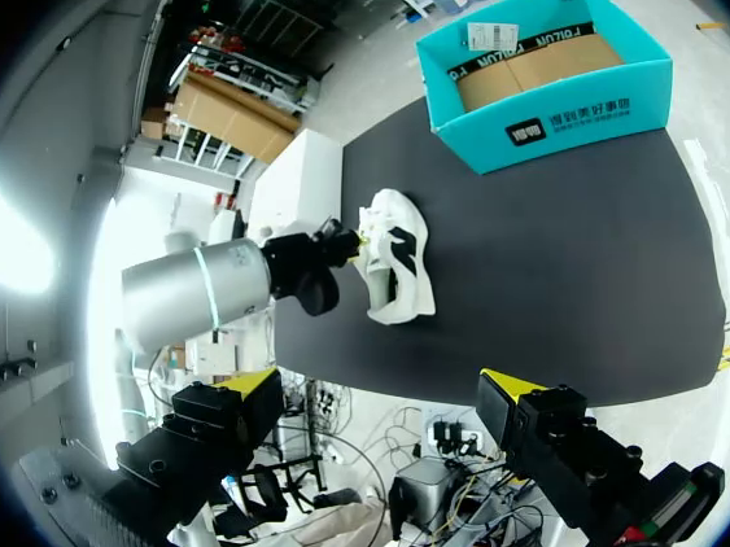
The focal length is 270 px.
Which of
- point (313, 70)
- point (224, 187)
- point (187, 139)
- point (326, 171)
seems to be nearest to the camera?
point (326, 171)

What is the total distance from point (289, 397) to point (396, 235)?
6.856 ft

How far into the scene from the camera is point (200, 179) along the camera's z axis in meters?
4.505

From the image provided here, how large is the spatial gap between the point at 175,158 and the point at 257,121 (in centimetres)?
248.9

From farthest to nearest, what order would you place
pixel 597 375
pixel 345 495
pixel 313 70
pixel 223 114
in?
pixel 313 70
pixel 223 114
pixel 345 495
pixel 597 375

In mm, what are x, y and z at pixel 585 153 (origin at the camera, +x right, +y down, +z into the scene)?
(353, -199, 306)

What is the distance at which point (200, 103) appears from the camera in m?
2.549

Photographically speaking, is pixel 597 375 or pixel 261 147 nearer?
pixel 597 375

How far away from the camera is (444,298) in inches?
18.98

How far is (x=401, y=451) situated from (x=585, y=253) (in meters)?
1.496

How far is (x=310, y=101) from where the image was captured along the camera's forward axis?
3.147 metres

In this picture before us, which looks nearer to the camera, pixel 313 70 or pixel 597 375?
pixel 597 375

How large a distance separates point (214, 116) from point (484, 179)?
378.5 cm

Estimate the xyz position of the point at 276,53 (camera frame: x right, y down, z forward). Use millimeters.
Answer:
(-1362, -3229, 2928)

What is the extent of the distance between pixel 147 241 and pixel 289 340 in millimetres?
4740

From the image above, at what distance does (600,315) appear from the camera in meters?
0.276

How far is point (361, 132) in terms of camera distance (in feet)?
7.321

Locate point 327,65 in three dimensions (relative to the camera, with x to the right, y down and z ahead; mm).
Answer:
(-621, -3126, 3237)

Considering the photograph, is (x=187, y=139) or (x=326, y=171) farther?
(x=187, y=139)

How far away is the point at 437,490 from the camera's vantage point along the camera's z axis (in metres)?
0.822

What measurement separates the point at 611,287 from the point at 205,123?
4.240 metres

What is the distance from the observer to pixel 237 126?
10.075 feet

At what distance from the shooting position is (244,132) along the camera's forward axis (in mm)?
3207
